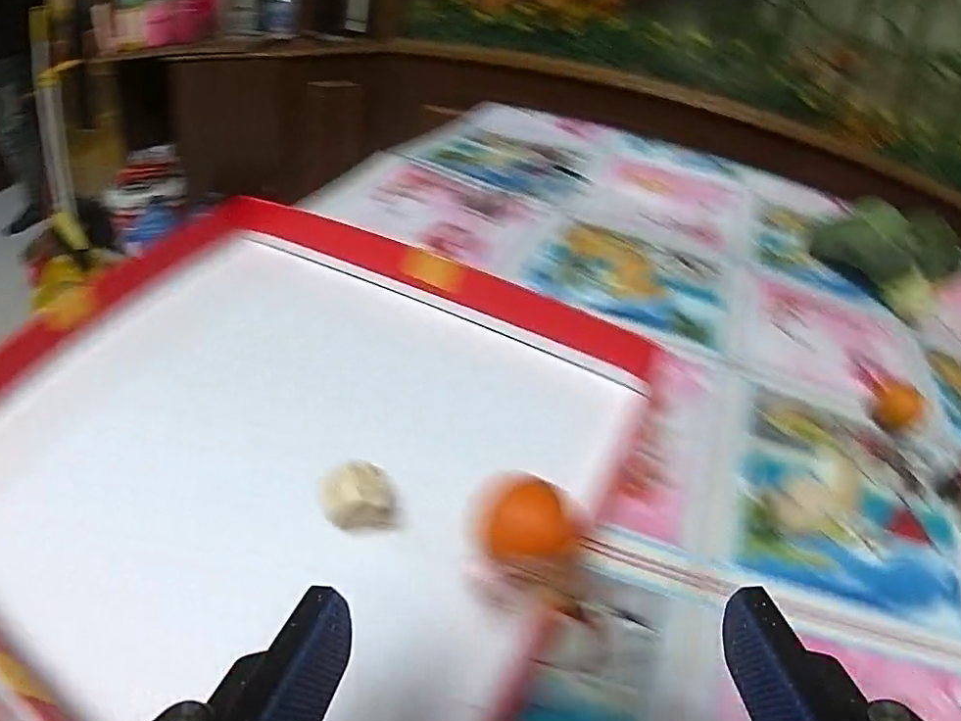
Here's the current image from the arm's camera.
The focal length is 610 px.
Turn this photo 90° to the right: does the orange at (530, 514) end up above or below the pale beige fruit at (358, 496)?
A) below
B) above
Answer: A)
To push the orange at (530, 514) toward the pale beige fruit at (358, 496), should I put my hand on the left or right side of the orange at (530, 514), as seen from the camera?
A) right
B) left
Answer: A)
